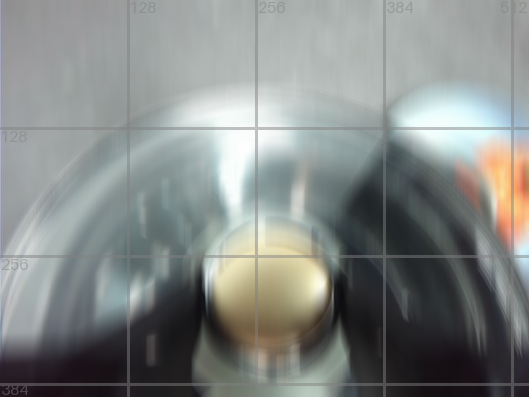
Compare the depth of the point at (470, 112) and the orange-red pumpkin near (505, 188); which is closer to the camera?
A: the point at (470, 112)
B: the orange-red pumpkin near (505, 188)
B

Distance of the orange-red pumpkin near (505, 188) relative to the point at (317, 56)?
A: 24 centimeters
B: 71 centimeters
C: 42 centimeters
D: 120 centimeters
A

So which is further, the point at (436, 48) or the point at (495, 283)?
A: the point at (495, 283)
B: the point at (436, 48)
B

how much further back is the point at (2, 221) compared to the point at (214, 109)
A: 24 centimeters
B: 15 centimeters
B

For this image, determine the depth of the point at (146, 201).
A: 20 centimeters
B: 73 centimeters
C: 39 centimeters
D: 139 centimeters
A

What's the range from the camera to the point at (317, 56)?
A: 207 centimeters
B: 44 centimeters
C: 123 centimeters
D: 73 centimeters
B

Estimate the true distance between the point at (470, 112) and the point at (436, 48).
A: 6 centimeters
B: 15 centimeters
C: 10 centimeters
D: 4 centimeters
C

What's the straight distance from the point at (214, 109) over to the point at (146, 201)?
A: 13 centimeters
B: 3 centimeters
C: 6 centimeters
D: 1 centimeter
C

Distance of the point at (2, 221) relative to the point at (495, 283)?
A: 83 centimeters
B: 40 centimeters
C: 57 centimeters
B

